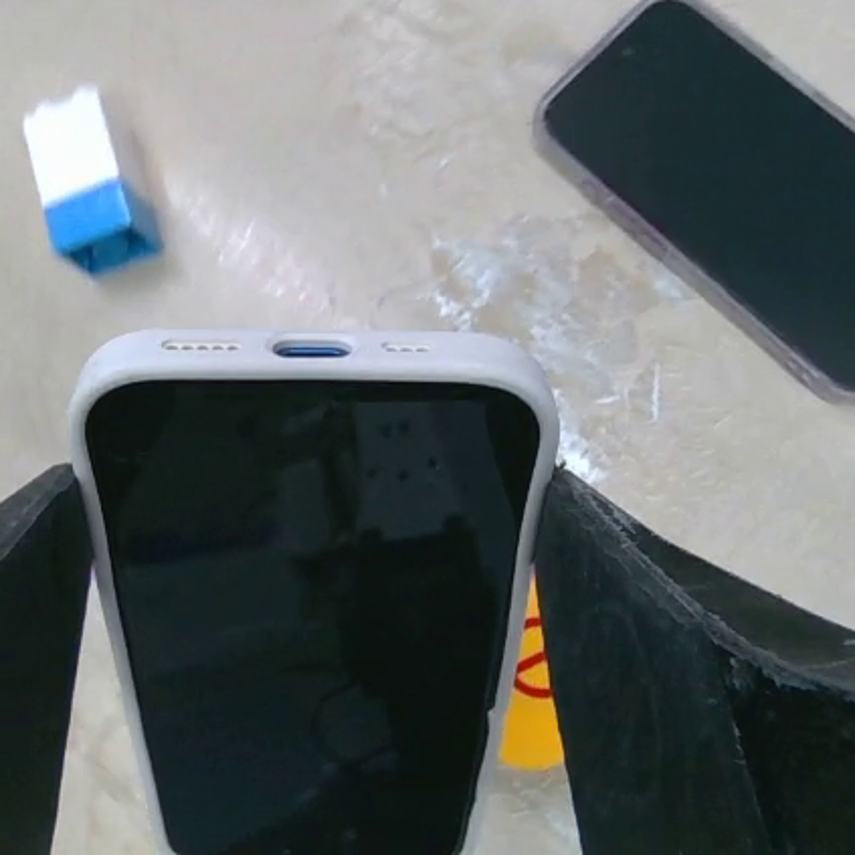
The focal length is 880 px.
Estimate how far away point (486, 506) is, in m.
0.141
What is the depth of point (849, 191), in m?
0.292
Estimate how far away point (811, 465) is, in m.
0.288
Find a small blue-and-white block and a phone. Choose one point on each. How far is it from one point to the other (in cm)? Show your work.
Small blue-and-white block: at (102, 223), depth ≈ 31.6 cm
Phone: at (781, 207), depth ≈ 29.5 cm
Difference in the image plane ≈ 23.5 cm
Depth difference = 31.6 − 29.5 = 2.1 cm
Total distance = √(difference in the image plane² + depth difference²) = √(23.5² + 2.1²) = 23.6 cm
